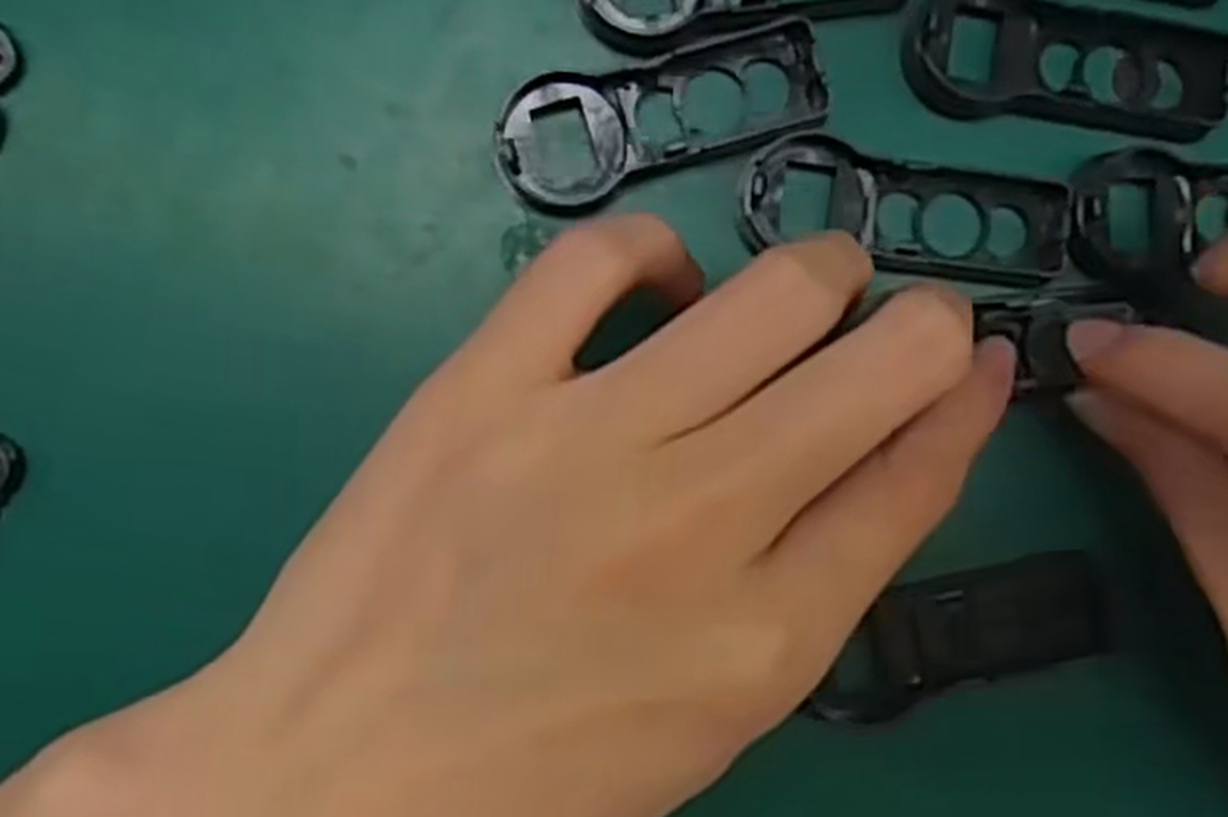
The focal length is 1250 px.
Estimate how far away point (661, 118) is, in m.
0.204
